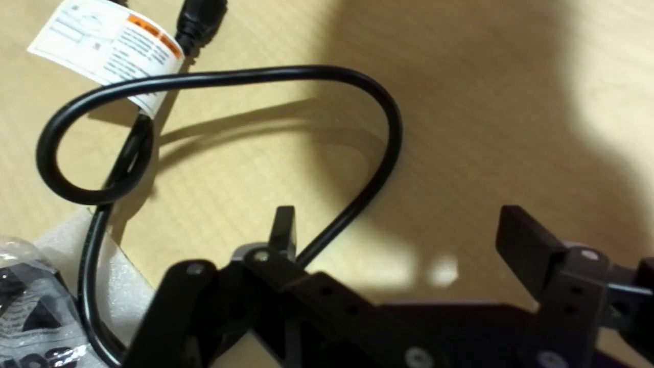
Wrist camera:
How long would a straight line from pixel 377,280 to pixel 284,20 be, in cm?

Around 17.4 centimetres.

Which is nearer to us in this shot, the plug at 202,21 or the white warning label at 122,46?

The white warning label.

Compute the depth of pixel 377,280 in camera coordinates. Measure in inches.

Around 7.7 inches.

